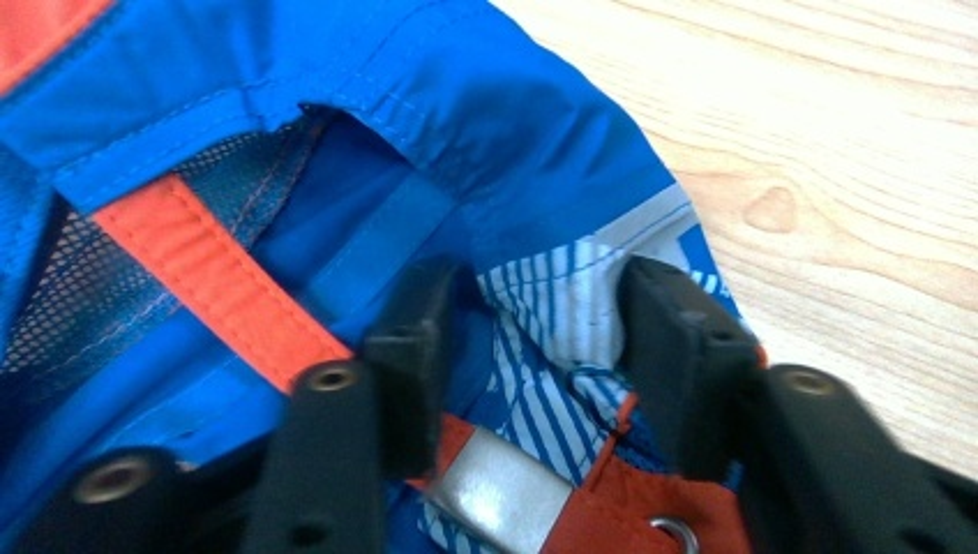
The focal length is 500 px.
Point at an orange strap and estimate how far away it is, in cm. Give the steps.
Pixel: (158, 222)
Opposite edges: (195, 313), (250, 258)
Apparent span = √((250 - 195)² + (313 - 258)²) = 78 px
True span ≈ 1.2 cm
Depth = focal length × true span / apparent span = 500 × 1.2 / 78 = 7.7 cm
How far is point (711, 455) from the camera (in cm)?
7.1
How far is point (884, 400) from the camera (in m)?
0.10
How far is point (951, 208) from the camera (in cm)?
12.3
